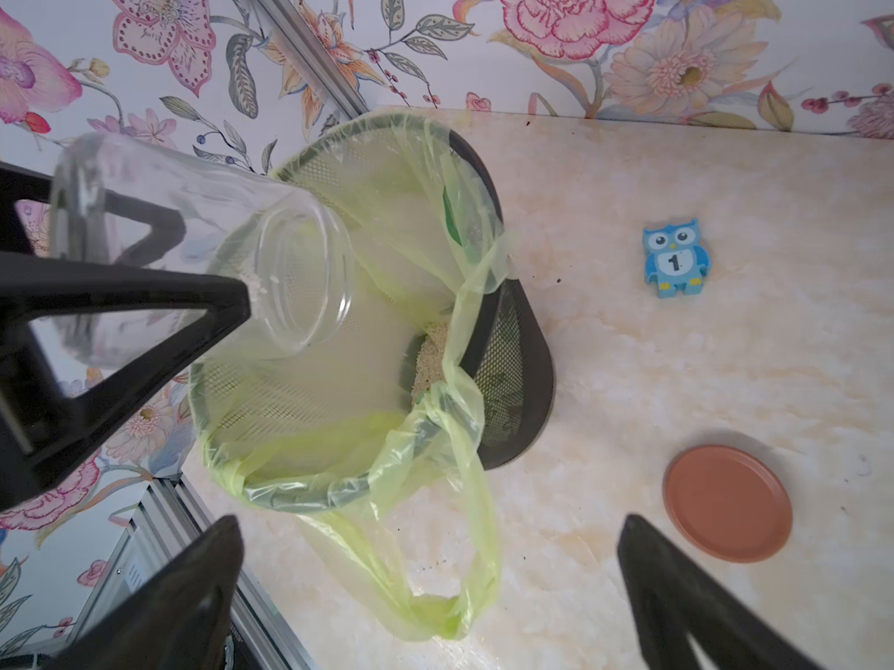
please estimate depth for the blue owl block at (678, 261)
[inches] 14.7 inches.
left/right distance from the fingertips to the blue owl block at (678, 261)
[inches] Right by 9.5 inches.
